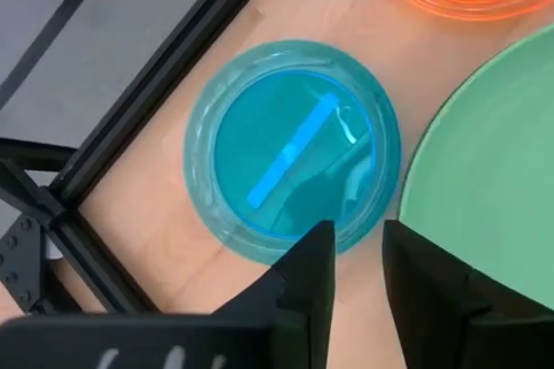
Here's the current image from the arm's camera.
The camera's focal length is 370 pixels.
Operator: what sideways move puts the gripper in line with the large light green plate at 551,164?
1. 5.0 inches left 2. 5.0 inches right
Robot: 2
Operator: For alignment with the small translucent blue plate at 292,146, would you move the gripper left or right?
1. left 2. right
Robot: 1
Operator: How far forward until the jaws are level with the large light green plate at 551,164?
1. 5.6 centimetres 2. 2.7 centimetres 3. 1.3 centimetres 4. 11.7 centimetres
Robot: 4
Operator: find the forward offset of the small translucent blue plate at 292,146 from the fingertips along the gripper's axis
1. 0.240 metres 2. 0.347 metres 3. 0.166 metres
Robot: 3
